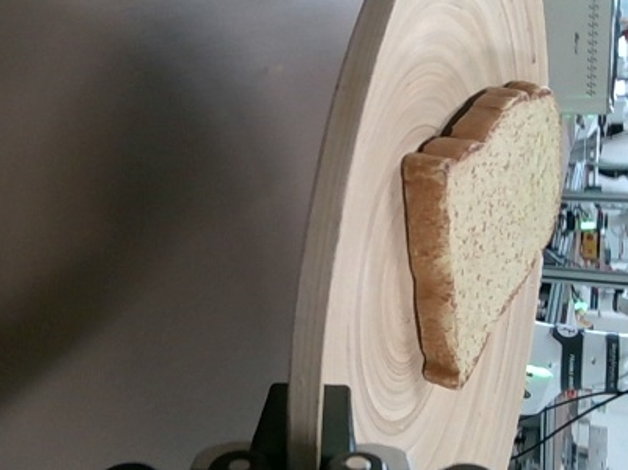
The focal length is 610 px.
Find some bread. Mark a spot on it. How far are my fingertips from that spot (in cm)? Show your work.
Where the fingertips would meet: pixel (309, 443), depth ≈ 16.4 cm
Bread: pixel (484, 184), depth ≈ 26.6 cm
Ahead = object depth - fingertip depth = 26.6 - 16.4 = 10.2 cm
Right of the fingertips ≈ 7.0 cm
Down from the fingertips ≈ -7.5 cm
Straight-line distance = √(ahead² + right² + down²) = √(10.2² + 7.0² + (-7.5)²) = 14.5 cm
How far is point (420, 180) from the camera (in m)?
0.23
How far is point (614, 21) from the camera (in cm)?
92.6
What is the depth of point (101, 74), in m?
0.23
